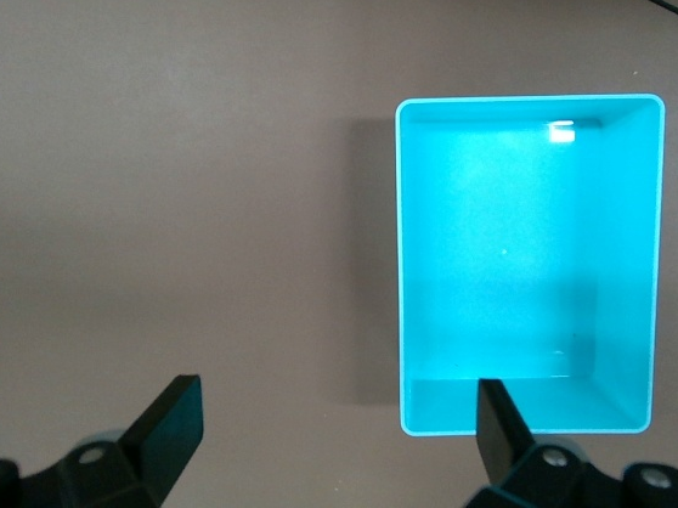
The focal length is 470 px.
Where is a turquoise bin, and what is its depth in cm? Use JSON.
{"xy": [530, 195], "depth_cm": 52.6}
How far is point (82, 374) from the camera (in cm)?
56.4
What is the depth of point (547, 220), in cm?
52.9
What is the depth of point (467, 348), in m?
0.546
